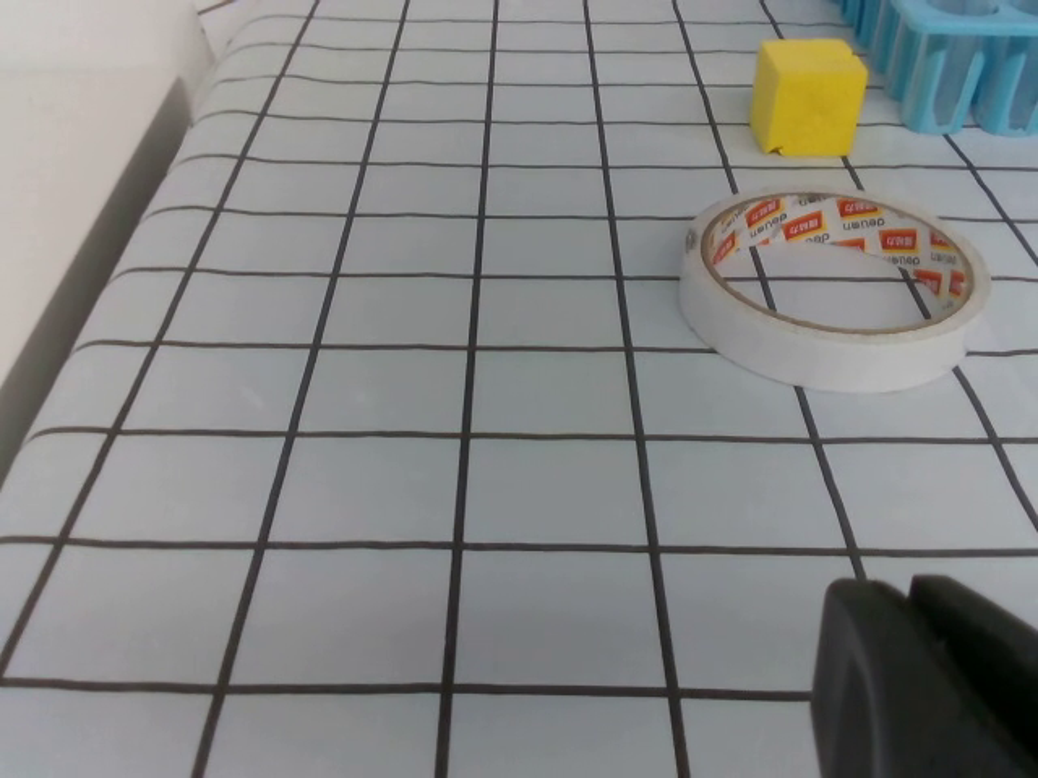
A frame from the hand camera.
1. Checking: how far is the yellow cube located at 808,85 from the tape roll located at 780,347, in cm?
15.8 cm
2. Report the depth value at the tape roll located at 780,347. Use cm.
29.7 cm
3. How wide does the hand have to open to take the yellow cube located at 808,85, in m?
0.046 m
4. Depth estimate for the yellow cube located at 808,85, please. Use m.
0.402 m
